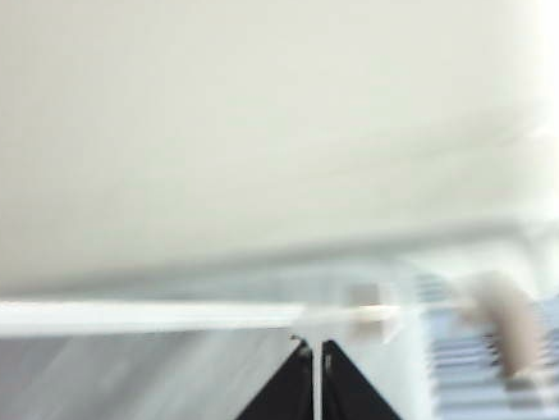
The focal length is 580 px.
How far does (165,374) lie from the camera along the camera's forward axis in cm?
32.2

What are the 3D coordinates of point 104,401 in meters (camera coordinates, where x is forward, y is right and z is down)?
(0.277, -0.082, 0.090)

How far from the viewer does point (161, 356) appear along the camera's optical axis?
12.63 inches

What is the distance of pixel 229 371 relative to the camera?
38.2 centimetres

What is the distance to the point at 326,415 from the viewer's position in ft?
0.316

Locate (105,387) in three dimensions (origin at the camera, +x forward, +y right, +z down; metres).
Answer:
(0.280, -0.082, 0.084)

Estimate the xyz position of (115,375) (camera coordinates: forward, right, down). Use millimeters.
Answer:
(286, -79, 80)

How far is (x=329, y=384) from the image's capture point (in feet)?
0.325

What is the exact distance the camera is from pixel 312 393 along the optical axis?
0.326 feet

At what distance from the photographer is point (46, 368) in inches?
9.87

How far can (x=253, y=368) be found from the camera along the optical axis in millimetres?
414

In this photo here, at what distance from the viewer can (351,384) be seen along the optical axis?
0.319ft
